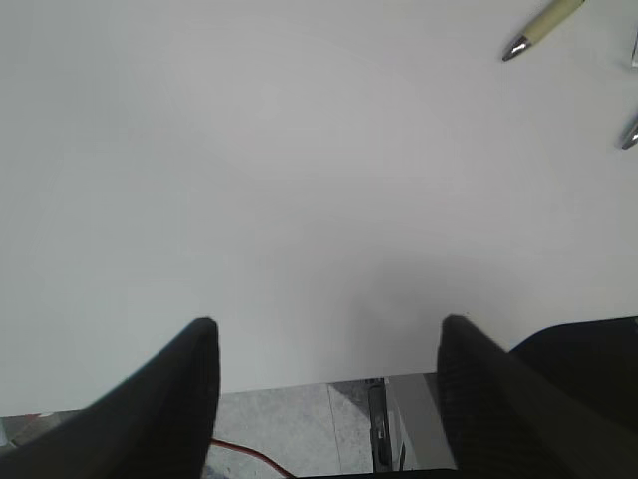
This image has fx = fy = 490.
Question: Looking at this photo, what's the depth of the spot at pixel column 55, row 376? No need to be exact.
Answer: 349 mm

Question: The spot at pixel column 55, row 376 is how far from the spot at pixel column 527, row 112? No need to be exact.
Answer: 364 mm

Question: From the camera, how far is the spot at pixel column 391, row 279? No need to be exact.
Answer: 327 mm

